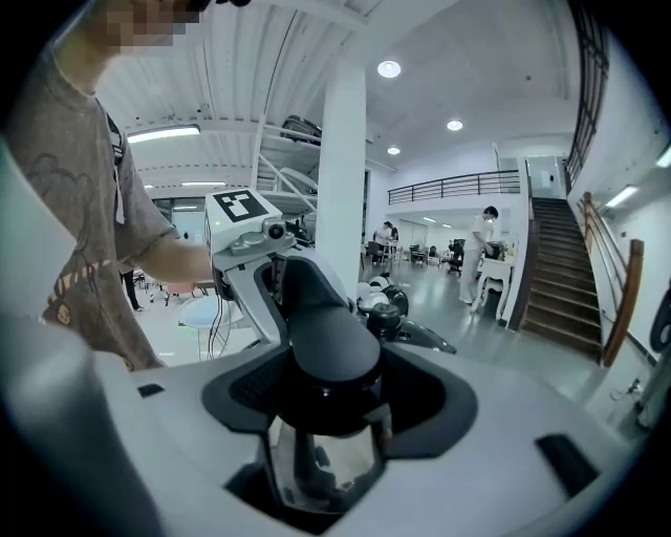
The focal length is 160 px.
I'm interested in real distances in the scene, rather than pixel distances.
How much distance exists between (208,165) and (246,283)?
484.1cm

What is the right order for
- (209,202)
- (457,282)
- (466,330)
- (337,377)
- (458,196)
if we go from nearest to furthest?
(337,377), (209,202), (466,330), (457,282), (458,196)

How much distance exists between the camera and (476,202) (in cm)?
414.5

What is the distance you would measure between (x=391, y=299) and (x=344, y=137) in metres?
1.395

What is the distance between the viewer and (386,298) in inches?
51.21

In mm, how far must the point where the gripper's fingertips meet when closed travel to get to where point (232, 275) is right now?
104

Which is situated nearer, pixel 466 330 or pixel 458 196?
pixel 466 330

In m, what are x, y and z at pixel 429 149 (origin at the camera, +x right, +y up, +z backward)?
(3.899, 4.815, -5.130)

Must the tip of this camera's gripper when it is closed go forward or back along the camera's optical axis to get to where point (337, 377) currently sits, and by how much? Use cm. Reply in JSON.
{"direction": "back", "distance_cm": 2.6}

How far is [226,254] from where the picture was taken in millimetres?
143

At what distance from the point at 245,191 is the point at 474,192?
692.1 cm

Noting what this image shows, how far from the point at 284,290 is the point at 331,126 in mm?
1181

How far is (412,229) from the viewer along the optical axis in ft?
22.508

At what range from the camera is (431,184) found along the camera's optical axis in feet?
18.222

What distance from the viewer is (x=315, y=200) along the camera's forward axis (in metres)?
1.143

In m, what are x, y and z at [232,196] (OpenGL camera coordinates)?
(-0.125, 0.082, -0.162)

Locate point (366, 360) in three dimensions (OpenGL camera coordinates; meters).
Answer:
(0.020, -0.061, -0.092)

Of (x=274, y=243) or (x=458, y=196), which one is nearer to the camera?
(x=274, y=243)

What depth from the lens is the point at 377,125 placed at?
4.544 metres

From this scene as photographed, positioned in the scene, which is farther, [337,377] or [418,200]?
[418,200]

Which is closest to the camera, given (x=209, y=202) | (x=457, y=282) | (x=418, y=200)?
(x=209, y=202)

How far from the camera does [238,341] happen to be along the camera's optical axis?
19.91 inches

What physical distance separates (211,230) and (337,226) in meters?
0.901

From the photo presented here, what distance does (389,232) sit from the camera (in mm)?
5268

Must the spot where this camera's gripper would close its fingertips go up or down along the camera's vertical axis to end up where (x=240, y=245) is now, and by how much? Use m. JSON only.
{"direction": "up", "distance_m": 0.073}

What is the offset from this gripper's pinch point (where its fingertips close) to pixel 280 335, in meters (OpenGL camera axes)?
(-0.035, -0.001, -0.004)

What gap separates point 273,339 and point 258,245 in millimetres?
99
